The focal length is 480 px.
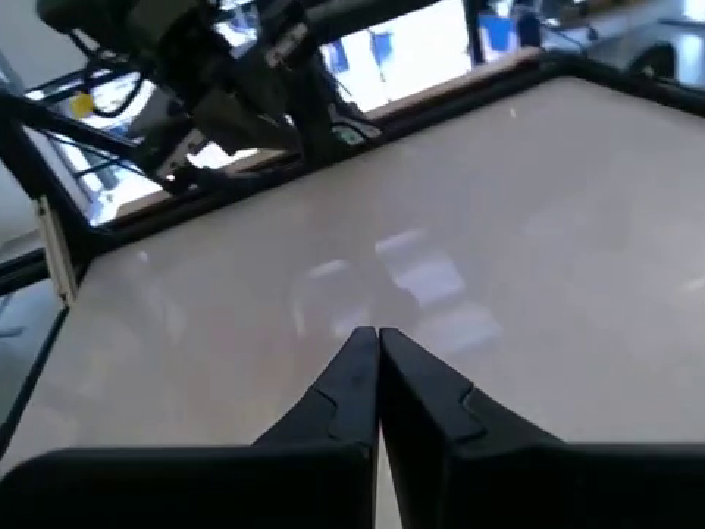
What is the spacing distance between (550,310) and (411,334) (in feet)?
0.333

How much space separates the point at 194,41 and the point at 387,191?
0.922 ft

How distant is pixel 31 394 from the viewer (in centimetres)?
45.2

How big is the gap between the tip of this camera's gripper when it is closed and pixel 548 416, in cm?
22.0

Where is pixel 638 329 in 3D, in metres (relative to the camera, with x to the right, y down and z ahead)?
(0.186, 0.043, 0.316)

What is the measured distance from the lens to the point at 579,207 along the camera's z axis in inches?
17.06

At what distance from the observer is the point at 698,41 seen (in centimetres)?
274.2

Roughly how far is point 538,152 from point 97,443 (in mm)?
513

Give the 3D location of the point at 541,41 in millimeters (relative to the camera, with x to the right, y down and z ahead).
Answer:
(1007, -1192, 2588)

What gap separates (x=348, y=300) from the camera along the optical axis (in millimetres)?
425

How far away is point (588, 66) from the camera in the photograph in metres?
0.646

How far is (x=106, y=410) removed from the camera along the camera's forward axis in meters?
0.400

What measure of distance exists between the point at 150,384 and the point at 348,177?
35.1 centimetres

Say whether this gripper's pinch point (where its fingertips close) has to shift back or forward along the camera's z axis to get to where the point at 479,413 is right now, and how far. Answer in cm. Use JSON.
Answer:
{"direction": "back", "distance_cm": 4.2}

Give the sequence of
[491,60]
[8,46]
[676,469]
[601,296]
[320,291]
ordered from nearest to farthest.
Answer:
1. [676,469]
2. [601,296]
3. [320,291]
4. [491,60]
5. [8,46]

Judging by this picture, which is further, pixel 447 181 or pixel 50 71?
pixel 50 71

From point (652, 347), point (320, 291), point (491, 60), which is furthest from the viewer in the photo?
point (491, 60)

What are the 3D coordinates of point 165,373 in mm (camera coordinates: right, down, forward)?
(-167, 97, 417)

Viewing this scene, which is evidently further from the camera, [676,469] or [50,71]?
[50,71]

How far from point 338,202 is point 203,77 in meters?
0.254

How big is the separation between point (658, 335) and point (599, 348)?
1.43 inches

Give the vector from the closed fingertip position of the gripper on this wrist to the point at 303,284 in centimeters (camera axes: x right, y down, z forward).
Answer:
(-5.5, 0.0, 35.4)

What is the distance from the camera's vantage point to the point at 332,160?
2.217 ft

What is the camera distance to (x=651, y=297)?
13.12 inches

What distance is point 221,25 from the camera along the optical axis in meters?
0.356

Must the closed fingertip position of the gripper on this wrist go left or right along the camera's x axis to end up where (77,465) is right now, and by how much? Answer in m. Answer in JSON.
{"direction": "left", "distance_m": 0.026}
